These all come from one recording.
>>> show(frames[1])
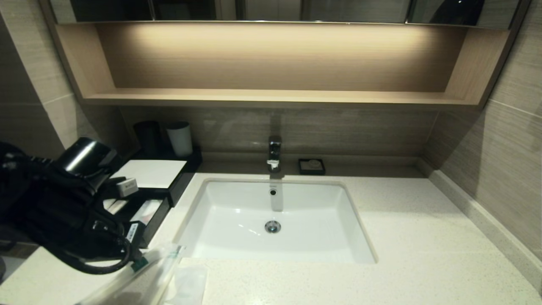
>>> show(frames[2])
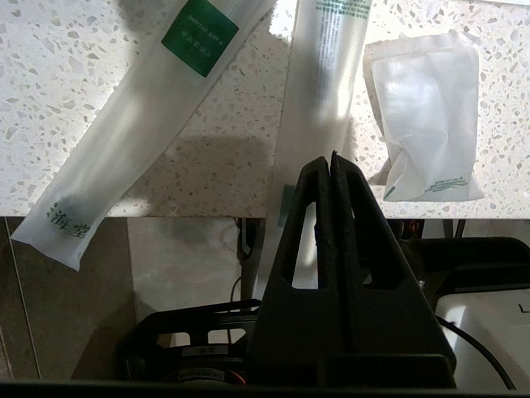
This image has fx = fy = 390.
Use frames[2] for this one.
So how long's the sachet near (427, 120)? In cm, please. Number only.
8.6
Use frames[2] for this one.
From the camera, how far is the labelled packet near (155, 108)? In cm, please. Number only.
18.2
